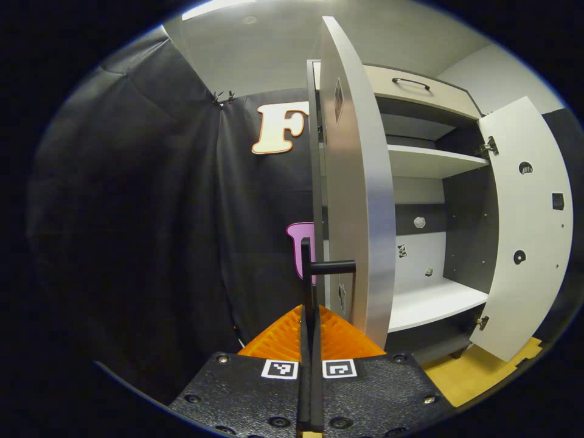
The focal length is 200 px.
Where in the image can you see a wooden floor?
(469,377)

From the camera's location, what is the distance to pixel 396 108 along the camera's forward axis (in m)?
0.37

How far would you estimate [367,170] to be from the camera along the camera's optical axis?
0.287ft

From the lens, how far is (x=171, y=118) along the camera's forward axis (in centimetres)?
43.1

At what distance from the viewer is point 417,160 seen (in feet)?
1.22

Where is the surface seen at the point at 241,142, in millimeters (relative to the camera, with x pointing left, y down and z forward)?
(226, -372, 764)

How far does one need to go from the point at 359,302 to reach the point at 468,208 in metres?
0.61

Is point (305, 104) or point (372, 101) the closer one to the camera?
point (372, 101)

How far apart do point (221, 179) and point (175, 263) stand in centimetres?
43.6

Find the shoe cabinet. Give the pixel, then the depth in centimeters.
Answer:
(427,97), 30.2 centimeters

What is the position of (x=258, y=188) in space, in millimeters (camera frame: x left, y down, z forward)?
(135, -134, 753)

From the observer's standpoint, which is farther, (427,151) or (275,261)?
(275,261)

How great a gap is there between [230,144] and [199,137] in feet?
0.54

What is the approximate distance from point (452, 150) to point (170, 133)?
0.91m

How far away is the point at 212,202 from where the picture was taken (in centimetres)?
73.1

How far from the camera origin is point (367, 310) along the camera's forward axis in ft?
0.28

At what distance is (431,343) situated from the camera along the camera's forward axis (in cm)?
40.2

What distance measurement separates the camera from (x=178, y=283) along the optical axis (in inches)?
19.21

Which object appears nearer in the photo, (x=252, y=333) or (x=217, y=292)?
(x=217, y=292)
